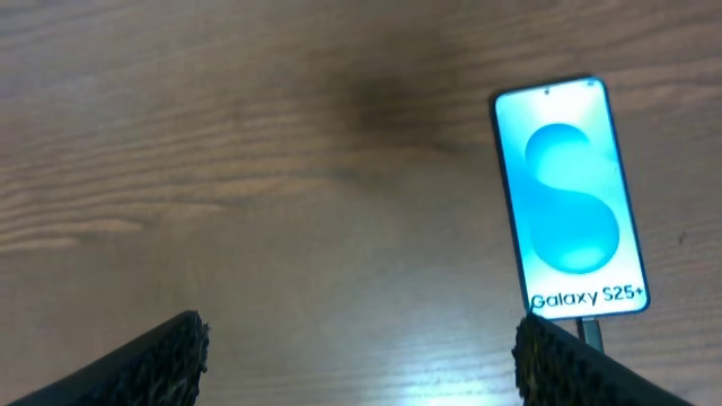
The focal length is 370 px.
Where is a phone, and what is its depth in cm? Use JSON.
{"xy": [582, 280], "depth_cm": 23.5}
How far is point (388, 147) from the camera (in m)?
0.271
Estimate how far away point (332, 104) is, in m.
0.280
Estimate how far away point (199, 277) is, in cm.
28.4
